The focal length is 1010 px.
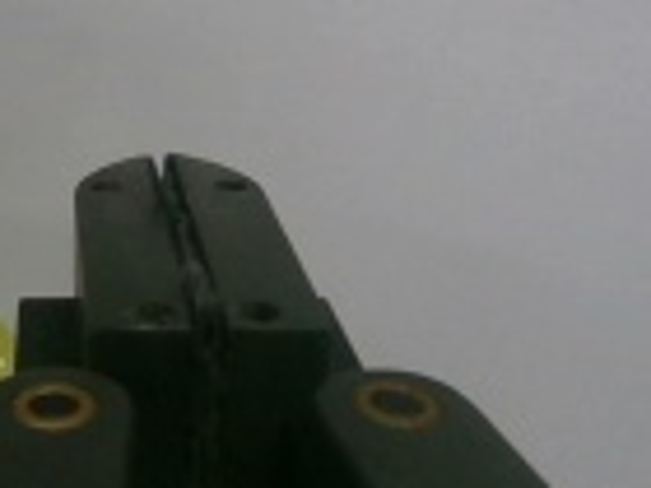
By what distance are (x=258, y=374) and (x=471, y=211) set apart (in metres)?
0.126

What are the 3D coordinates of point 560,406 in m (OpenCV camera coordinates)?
(0.037, 0.027, 0.184)

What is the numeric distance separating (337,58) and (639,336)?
3.00 inches

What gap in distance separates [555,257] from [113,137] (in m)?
0.084

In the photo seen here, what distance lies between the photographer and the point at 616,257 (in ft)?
0.661

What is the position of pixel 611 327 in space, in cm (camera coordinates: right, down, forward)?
(4.8, 1.4, 19.4)

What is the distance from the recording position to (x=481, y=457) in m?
0.070

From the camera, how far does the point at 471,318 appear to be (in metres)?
0.189

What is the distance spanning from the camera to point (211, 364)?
3.16 inches

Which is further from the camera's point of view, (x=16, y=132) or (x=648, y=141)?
(x=648, y=141)

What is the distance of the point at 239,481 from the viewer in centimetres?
8.0

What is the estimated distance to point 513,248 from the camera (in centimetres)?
19.8

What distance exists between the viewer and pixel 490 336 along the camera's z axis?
188 millimetres

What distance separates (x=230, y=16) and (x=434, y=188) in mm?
56

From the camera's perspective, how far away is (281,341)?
8.0 cm

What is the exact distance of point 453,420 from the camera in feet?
0.244

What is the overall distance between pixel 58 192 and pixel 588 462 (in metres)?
0.101

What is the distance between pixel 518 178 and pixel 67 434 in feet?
0.494

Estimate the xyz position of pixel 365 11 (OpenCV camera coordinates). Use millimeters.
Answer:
(8, -49, 220)
